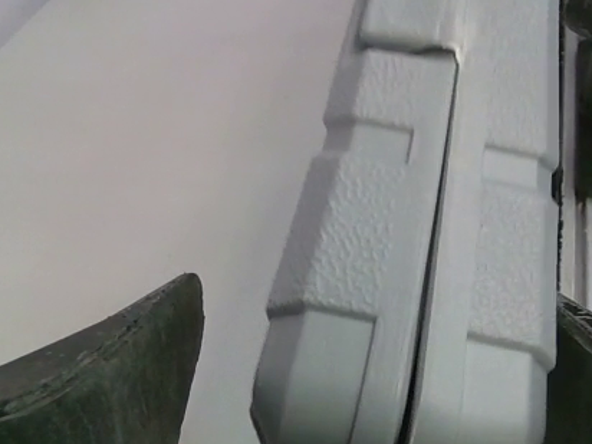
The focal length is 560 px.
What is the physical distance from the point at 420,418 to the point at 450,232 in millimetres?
29

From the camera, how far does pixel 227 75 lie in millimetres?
637

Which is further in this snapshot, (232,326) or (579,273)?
(232,326)

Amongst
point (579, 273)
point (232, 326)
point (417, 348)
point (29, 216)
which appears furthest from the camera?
point (29, 216)

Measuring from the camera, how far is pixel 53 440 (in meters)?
0.08

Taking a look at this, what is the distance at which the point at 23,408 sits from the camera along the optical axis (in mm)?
75

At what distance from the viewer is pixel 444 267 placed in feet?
0.28

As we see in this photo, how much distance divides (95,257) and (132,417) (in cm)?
42.2

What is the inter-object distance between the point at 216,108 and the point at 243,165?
3.99 inches

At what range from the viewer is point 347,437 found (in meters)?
0.08

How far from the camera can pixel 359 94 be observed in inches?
3.94

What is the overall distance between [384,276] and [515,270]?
0.02 m

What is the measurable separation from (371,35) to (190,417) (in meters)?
0.34

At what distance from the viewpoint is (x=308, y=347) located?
81 mm

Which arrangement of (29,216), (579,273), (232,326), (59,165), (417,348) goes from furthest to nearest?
(59,165) > (29,216) > (232,326) > (579,273) > (417,348)

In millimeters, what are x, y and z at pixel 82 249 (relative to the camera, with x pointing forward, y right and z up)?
(517, -187, -24)

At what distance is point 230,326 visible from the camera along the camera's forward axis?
0.43m

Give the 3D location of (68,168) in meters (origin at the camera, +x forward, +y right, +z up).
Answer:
(0.595, -0.230, 0.054)

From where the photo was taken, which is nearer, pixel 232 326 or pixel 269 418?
pixel 269 418

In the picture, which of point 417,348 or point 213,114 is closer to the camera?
point 417,348

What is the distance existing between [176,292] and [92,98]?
23.38 inches

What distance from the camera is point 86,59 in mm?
730

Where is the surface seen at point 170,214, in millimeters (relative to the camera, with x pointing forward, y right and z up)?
(517, -111, 6)
